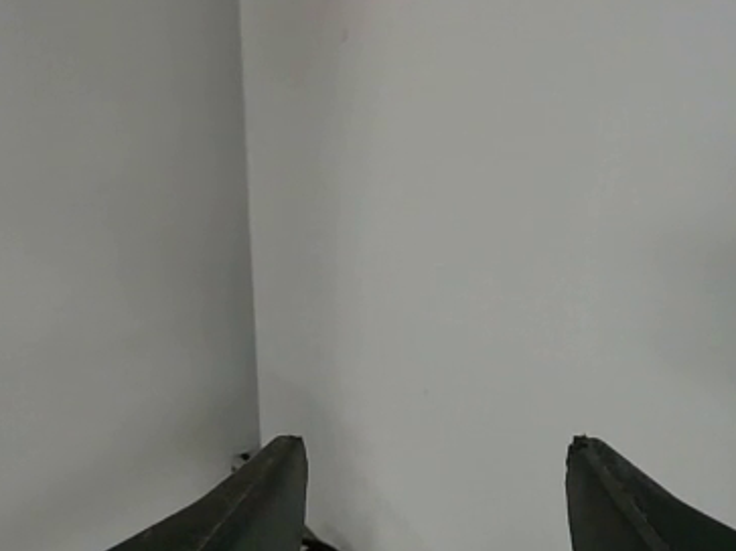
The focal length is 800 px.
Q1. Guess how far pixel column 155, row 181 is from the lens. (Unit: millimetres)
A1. 800

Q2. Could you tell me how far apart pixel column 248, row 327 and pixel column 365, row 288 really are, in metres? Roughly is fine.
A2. 0.33

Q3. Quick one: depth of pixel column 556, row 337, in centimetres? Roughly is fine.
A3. 40

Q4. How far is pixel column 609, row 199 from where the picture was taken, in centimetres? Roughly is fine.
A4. 36

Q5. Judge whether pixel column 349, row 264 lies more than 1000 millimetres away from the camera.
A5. no

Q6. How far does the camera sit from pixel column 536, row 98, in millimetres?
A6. 394

